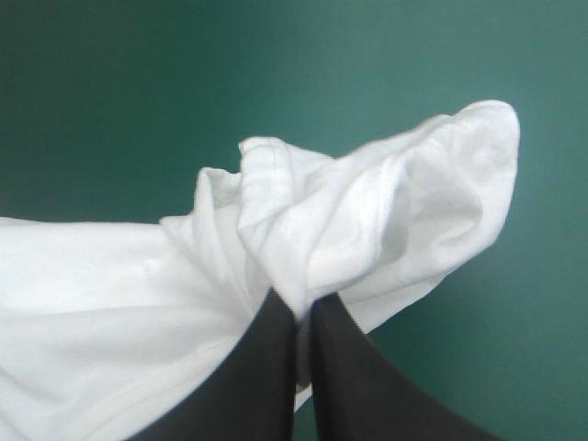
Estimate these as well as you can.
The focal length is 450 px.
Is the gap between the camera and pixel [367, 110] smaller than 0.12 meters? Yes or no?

no

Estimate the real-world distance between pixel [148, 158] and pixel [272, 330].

0.174 meters

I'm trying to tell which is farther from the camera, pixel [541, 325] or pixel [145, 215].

pixel [145, 215]

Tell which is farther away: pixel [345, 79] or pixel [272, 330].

pixel [345, 79]

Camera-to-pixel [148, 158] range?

0.243 meters

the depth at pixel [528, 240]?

0.203 meters

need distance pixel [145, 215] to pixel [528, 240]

0.185 meters

